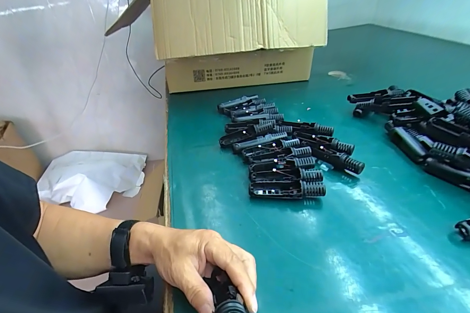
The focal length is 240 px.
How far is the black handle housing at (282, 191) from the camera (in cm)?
41.7
